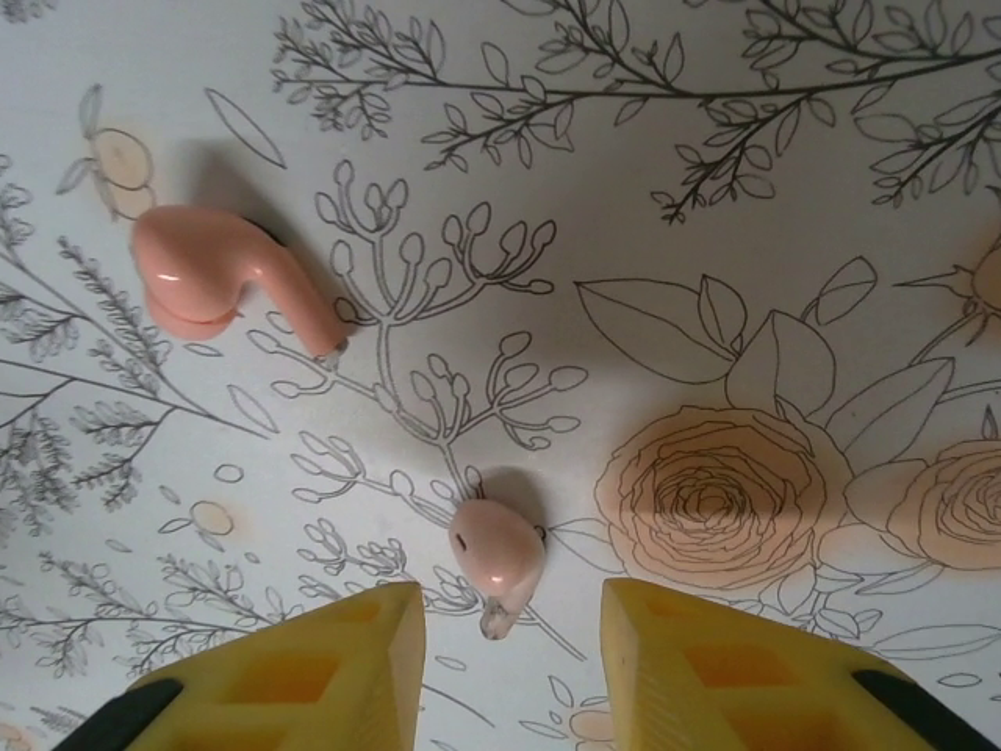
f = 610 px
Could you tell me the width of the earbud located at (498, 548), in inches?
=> It's about 0.6 inches across.
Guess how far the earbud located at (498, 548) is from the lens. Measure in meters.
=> Estimated at 0.103 meters.
